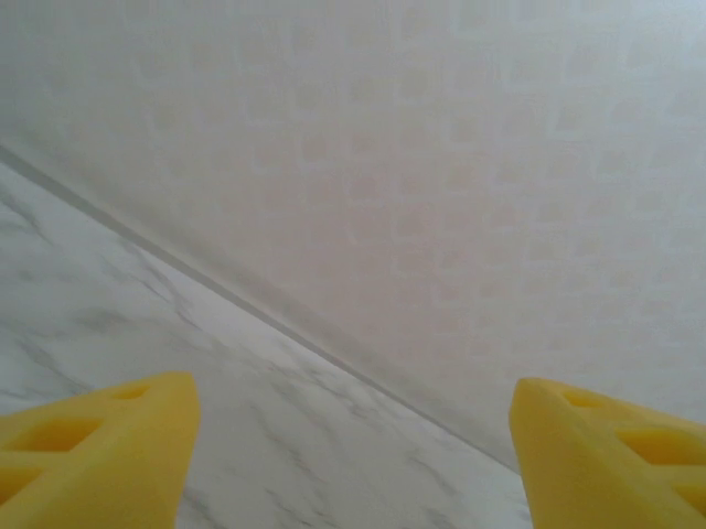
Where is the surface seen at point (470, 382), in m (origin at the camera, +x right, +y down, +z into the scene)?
(0.162, 0.164, 0.588)

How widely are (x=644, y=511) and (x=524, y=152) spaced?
40.4 cm

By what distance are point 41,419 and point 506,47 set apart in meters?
0.40

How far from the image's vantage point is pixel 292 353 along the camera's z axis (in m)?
0.50

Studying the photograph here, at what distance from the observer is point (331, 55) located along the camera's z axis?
1.234 feet

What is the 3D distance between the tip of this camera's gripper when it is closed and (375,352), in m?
0.48

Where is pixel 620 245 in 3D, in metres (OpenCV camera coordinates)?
(0.288, -0.019, 0.459)

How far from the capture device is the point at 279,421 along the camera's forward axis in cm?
42.0

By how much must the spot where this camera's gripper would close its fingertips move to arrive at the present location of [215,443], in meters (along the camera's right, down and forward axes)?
(-0.115, 0.122, 0.265)

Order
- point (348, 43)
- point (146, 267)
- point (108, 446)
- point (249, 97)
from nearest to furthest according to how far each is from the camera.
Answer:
point (108, 446) < point (348, 43) < point (249, 97) < point (146, 267)

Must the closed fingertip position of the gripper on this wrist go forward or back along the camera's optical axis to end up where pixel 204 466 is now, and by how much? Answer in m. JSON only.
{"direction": "forward", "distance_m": 0.245}

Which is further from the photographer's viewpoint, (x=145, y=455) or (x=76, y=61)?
(x=76, y=61)

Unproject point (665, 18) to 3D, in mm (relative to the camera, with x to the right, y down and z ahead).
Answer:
(253, -197, 345)

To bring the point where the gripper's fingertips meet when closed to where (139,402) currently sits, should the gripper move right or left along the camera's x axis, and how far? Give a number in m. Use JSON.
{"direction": "left", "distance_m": 0.038}

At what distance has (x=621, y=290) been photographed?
49.0 cm

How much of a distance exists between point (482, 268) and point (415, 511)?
0.896 feet

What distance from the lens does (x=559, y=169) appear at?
41.8 centimetres

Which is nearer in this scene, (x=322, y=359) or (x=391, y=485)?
(x=391, y=485)

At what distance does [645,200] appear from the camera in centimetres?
42.9

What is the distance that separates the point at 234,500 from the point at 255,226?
0.871 ft

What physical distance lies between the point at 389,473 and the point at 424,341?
0.530 ft

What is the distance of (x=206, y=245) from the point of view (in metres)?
0.49

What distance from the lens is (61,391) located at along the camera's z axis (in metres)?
0.31

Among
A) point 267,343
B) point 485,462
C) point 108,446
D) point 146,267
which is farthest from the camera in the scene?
point 485,462

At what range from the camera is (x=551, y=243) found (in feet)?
1.52

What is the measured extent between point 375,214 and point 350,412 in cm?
22.8

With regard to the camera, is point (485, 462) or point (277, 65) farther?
point (485, 462)
